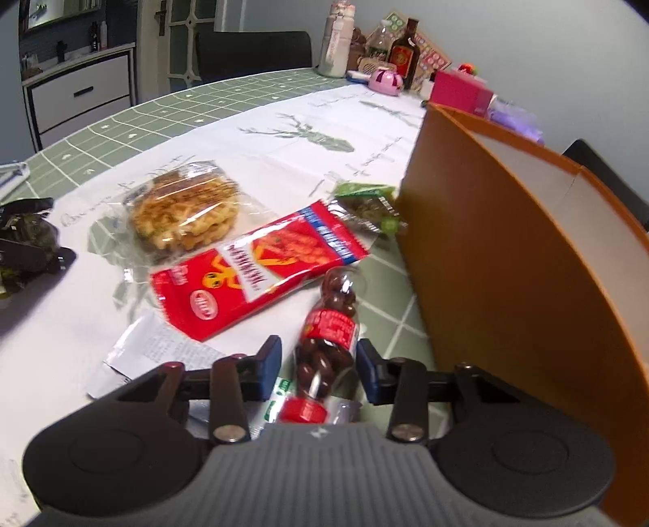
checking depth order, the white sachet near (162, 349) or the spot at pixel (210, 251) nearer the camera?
the white sachet near (162, 349)
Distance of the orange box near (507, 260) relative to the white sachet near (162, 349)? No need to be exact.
0.18 m
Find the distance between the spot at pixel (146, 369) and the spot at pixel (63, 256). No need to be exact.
0.13 m
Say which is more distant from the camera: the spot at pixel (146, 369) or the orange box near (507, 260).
the spot at pixel (146, 369)
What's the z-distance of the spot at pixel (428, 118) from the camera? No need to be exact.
0.20 m
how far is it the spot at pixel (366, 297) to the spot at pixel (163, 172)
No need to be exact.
0.24 m
